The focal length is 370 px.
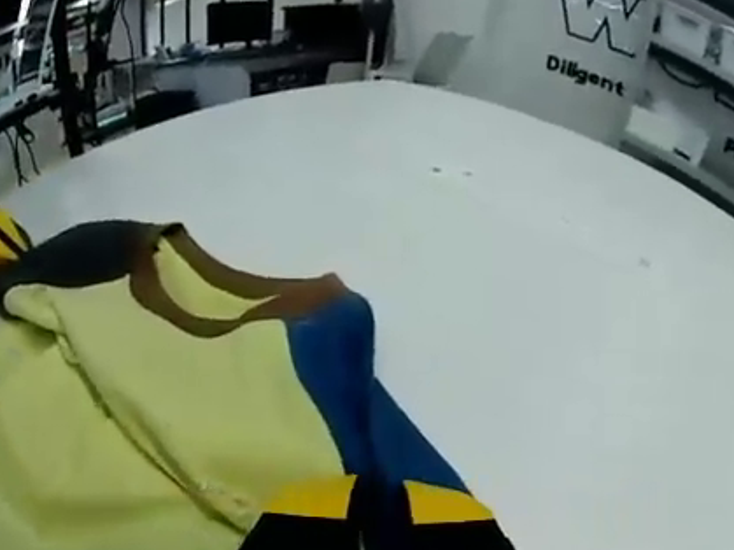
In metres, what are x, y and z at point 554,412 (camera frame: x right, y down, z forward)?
(0.090, 0.064, 0.152)

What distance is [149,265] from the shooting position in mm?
193

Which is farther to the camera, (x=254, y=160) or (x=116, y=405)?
(x=254, y=160)

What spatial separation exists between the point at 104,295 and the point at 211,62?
7.478ft

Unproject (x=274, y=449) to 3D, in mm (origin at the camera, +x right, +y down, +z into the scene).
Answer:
(-32, 58, 112)

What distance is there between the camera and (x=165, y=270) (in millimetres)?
192

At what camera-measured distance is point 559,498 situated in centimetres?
11.7

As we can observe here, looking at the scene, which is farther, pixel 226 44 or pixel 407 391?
pixel 226 44

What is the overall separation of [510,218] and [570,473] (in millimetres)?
230

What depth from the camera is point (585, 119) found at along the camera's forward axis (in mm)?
1940

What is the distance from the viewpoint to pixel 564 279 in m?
0.241

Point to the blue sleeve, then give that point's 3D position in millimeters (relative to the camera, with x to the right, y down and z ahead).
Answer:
(352, 382), at (-6, 43, 144)

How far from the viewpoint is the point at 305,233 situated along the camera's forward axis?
0.258 meters

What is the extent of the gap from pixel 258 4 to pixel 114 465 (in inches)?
120.58

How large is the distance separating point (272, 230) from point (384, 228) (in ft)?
0.267

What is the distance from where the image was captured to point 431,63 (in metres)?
1.910

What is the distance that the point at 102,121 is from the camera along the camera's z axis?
112.73 inches

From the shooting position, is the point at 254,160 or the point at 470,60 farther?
the point at 470,60
